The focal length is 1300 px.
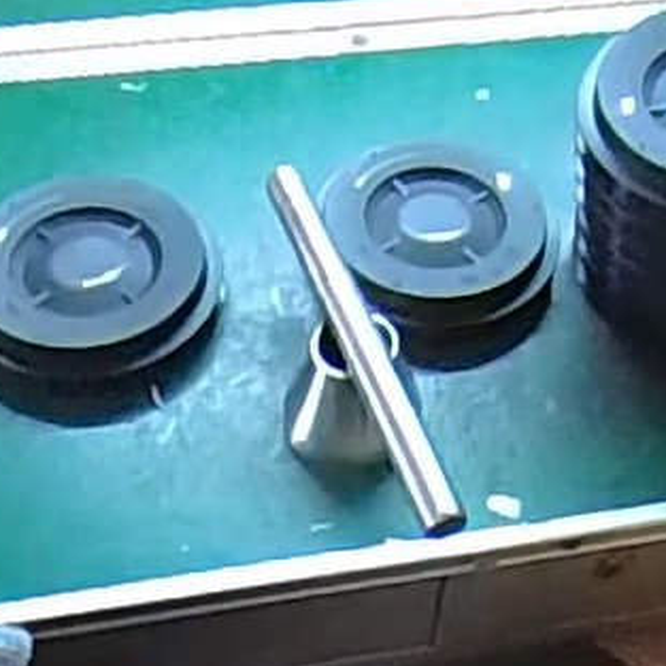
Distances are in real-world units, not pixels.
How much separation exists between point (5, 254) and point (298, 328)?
140mm

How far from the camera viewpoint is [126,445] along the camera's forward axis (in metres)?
0.592

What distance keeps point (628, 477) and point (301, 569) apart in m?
0.156

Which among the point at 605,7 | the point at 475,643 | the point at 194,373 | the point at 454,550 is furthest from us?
the point at 605,7

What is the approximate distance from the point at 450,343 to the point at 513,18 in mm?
263

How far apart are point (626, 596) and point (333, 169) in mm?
273

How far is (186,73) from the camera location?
745 mm

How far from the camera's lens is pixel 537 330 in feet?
2.075

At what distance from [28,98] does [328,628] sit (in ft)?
1.106

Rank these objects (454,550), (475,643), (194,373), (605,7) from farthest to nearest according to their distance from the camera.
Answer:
(605,7), (475,643), (194,373), (454,550)

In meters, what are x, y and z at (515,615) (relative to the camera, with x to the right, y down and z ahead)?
(0.094, 0.145, 0.654)

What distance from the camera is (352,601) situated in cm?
57.0

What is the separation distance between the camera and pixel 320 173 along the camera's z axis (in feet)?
2.218

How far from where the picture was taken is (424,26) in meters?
0.788

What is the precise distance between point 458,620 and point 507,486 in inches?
3.78

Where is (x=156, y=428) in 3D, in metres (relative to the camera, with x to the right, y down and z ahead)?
(-0.079, 0.043, 0.593)

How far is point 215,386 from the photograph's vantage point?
608 millimetres

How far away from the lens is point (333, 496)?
576mm

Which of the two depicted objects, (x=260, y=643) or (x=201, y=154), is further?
(x=201, y=154)

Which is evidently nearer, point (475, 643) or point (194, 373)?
point (194, 373)

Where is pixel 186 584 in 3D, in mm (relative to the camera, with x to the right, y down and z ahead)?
(-61, 105, 543)

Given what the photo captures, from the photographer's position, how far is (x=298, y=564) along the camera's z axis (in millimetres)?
547

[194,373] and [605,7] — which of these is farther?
[605,7]
